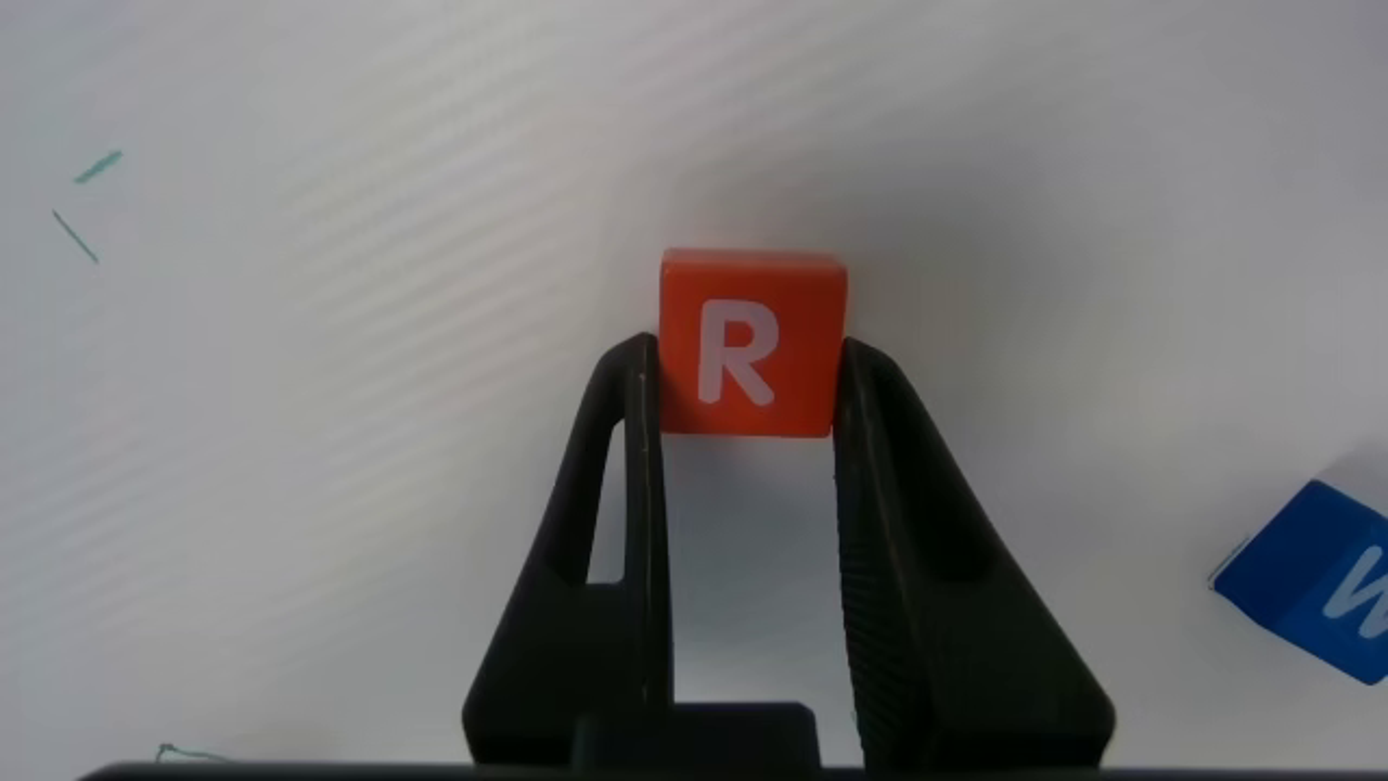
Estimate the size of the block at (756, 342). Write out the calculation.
True size ≈ 2.9 cm
Endpoints: (660, 339), (840, 346)
Size in the image = √((840 - 660)² + (346 - 339)²) = 180 px
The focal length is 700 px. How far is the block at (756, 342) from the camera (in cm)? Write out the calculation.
Depth = focal length · true size / size in the image = 700 · 2.9 / 180 = 11.3 cm
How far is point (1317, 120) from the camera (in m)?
0.119
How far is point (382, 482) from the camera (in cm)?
14.1
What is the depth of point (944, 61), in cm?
11.6
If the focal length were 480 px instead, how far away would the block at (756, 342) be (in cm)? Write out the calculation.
Depth = focal length · true size / size in the image = 480 · 2.9 / 180 = 7.7 cm
